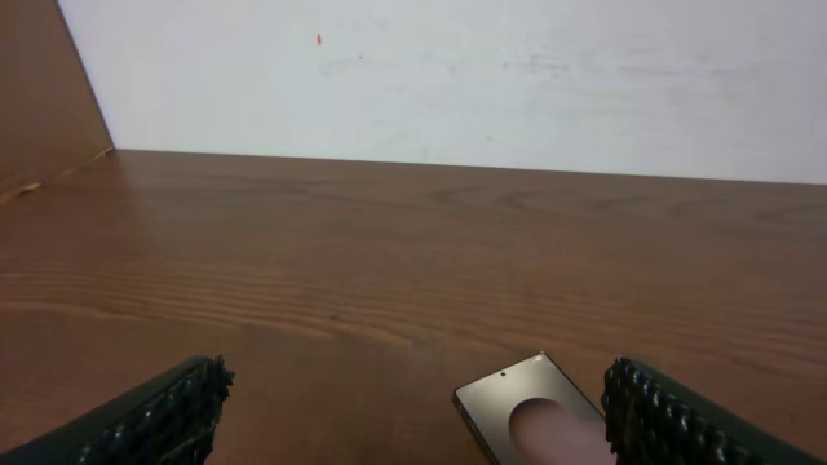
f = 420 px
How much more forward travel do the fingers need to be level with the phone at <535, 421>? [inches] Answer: 4.2 in from the fingertips.
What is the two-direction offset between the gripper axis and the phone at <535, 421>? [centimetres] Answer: Shift 7.3 cm right and 14.4 cm down.
